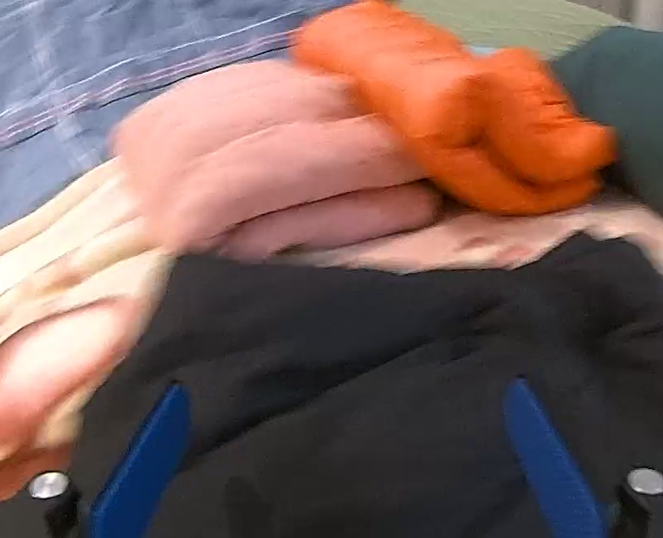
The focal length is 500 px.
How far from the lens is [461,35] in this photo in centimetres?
85.1

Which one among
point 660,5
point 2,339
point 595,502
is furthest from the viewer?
point 660,5

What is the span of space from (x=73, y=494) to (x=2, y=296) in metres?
0.47

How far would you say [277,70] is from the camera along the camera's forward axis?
424 millimetres

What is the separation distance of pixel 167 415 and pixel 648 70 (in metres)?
0.39

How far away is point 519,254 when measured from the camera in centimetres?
32.1

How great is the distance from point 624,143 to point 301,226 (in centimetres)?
25.5

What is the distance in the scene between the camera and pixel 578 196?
0.36 metres

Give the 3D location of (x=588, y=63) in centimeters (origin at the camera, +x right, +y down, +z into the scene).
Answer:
(22.9, -18.4, 37.9)

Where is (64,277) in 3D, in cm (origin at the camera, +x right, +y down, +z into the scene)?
(-25.7, 1.0, 43.2)

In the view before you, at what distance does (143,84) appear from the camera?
78.9cm

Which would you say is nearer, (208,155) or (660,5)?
(208,155)

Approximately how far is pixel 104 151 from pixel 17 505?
70.3 cm

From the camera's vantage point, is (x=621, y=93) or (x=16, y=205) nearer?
(x=621, y=93)

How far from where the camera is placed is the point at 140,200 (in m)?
0.36

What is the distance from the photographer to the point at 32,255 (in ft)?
1.58

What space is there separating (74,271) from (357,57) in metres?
0.32

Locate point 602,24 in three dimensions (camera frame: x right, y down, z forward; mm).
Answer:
(454, -410, 678)

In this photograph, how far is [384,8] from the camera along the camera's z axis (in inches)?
18.98

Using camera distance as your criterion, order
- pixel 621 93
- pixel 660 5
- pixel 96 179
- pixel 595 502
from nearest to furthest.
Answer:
1. pixel 595 502
2. pixel 621 93
3. pixel 96 179
4. pixel 660 5

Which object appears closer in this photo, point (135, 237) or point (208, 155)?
point (208, 155)

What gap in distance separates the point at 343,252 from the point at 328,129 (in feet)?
0.30

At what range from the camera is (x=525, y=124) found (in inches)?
12.80
